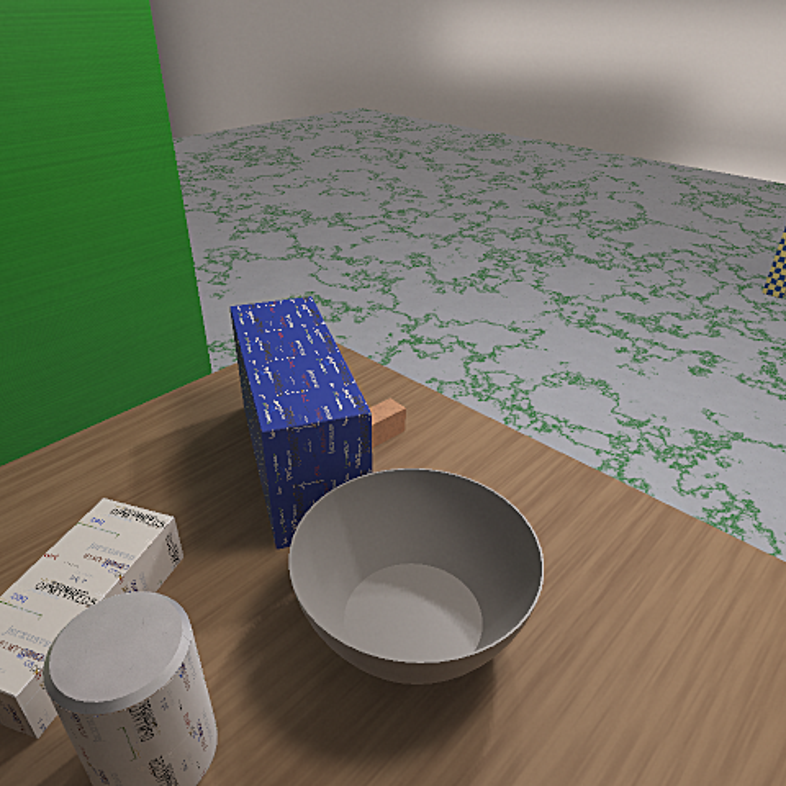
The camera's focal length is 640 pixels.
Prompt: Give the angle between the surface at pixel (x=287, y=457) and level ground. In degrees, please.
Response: 90 degrees

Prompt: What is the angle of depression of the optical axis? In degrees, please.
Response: 33 degrees

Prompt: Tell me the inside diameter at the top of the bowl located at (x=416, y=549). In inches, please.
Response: 7 inches

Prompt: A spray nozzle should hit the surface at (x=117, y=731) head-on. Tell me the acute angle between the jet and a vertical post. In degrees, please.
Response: 90 degrees

